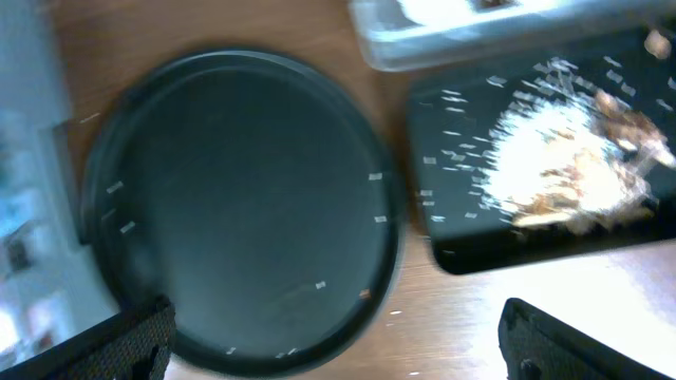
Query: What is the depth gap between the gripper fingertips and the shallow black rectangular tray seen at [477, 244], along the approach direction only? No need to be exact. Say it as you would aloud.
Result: twenty-two centimetres
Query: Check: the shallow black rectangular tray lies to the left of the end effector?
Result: no
